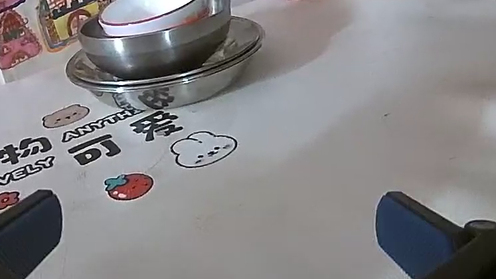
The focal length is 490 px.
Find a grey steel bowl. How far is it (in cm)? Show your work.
Location: (174, 50)
Edge pixels: (87, 56), (229, 26)
Apparent span = √((229 − 87)² + (56 − 26)²) = 145 px
Actual span ≈ 10.9 cm
Depth = focal length × actual span / apparent span = 490 × 10.9 / 145 = 36.8 cm
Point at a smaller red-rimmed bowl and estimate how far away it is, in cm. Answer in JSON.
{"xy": [152, 18], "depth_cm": 34.7}
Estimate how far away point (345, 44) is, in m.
0.426
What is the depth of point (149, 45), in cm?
34.7
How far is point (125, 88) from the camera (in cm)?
33.5
